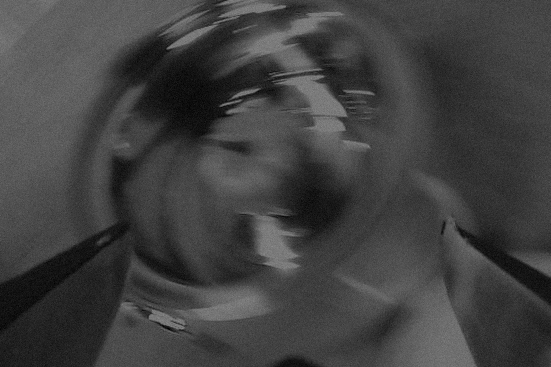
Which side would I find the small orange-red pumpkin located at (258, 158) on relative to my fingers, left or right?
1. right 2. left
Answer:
2
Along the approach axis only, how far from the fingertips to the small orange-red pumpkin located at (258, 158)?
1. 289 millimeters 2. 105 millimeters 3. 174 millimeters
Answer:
3
